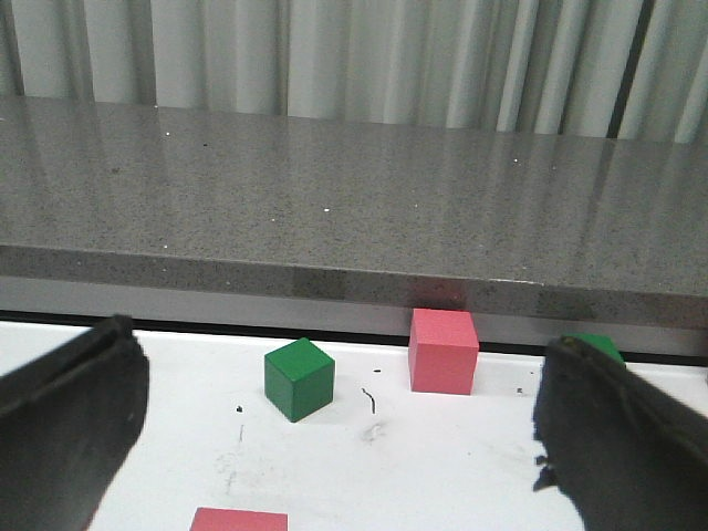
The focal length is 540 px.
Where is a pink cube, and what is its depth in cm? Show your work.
Pixel: (444, 347)
Edge pixels: (441, 391), (446, 311)
Span in the image = √((446 − 441)² + (391 − 311)²) = 80 px
Physical span ≈ 8.1 cm
Depth = focal length × physical span / span in the image = 540 × 8.1 / 80 = 54.7 cm
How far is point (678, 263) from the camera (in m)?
0.62
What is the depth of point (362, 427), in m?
0.50
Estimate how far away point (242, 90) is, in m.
1.11
